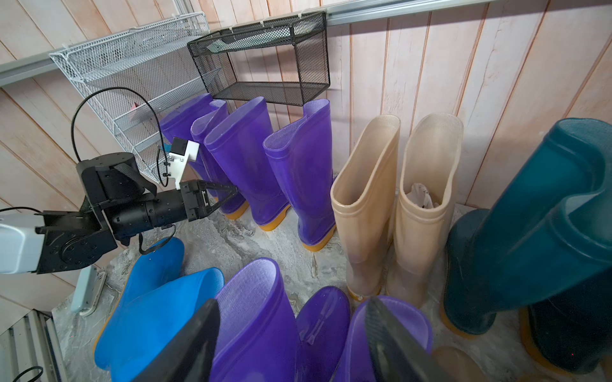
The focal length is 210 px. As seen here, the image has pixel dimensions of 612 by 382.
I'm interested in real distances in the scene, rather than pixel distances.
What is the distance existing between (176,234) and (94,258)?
33.3cm

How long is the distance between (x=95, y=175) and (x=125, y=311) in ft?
0.761

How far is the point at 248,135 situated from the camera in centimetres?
38.5

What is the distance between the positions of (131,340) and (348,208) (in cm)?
37.2

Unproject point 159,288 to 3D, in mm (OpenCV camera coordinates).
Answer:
(-233, 163, 372)

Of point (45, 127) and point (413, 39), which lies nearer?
point (413, 39)

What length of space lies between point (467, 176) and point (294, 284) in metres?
0.447

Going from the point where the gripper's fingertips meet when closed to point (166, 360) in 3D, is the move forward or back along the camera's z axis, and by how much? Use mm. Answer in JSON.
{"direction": "back", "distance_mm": 33}

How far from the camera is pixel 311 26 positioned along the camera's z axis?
39.7cm

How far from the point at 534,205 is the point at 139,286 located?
0.618 metres

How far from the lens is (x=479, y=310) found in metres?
0.277

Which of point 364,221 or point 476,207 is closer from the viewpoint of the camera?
point 364,221

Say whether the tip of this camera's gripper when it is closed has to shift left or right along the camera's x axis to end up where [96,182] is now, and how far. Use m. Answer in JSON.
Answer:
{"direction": "left", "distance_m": 0.262}

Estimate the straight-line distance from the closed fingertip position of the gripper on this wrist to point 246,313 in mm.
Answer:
77

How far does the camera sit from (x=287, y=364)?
0.614ft

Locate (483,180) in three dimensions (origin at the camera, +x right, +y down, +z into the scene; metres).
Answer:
(0.415, -0.016, 0.465)

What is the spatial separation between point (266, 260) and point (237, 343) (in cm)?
5.6

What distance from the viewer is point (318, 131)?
345 millimetres

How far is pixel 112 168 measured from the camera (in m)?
0.292

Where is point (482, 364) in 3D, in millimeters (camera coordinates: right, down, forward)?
(267, 232, 301)

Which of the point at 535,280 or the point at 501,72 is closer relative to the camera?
the point at 535,280

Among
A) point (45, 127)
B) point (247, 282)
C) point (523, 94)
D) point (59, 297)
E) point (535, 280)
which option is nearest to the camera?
point (247, 282)

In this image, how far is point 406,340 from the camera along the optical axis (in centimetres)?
7.3

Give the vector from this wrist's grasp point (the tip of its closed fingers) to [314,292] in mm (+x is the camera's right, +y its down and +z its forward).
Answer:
(40, 144, 333)

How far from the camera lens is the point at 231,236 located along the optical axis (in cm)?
58.1

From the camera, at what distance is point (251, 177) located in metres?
0.426

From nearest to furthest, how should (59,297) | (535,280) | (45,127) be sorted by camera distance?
(535,280) → (45,127) → (59,297)
